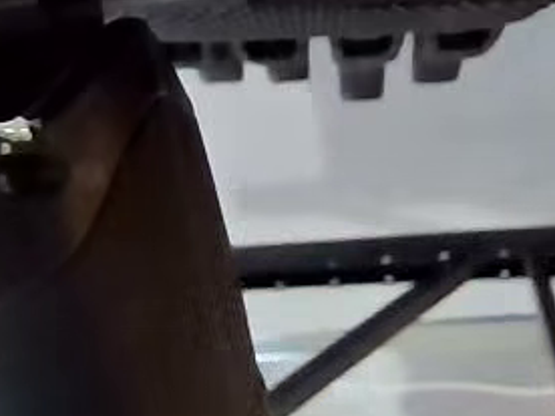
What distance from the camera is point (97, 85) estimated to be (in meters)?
0.06

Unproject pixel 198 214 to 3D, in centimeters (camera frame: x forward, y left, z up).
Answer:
(8.0, 1.0, -0.1)

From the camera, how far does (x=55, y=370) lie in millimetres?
64

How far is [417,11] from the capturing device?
74mm

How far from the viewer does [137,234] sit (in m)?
0.07

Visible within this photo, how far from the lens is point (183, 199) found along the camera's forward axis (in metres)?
0.08

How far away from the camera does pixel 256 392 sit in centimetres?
9.5

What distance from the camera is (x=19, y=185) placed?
0.187ft

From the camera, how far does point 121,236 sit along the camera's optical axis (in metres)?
0.07

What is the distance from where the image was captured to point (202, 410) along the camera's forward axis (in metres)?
0.08

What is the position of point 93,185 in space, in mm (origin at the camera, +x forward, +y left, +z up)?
(63, 19, 2)

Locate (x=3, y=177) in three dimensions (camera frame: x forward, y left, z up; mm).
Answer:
(56, 26, 3)

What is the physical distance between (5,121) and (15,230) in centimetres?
1.1
